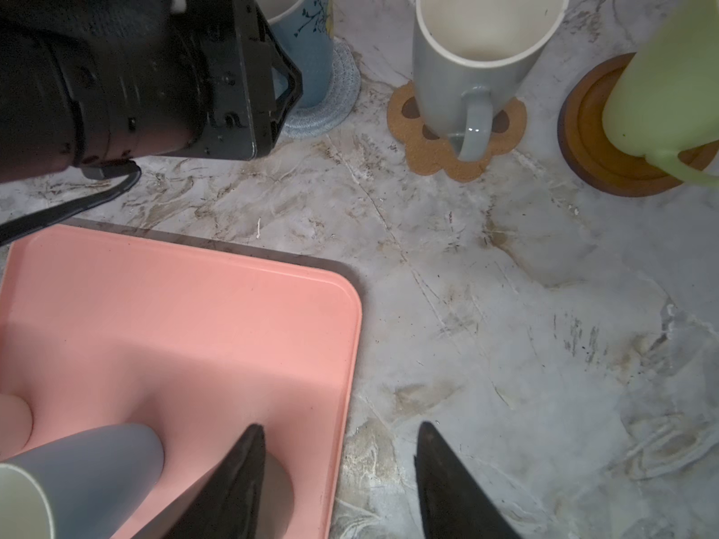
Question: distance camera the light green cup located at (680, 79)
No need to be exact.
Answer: Approx. 7 in

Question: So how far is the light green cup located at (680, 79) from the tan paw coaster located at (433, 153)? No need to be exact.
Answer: Approx. 6 in

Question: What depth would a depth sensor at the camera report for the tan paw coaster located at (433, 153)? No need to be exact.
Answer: Approx. 11 in

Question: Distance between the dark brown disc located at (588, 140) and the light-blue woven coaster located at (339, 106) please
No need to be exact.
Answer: Approx. 8 in

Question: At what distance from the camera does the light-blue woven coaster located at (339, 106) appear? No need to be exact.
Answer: Approx. 11 in

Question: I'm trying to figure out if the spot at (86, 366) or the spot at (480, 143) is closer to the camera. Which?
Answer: The spot at (480, 143)

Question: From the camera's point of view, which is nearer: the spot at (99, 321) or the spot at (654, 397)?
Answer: The spot at (654, 397)

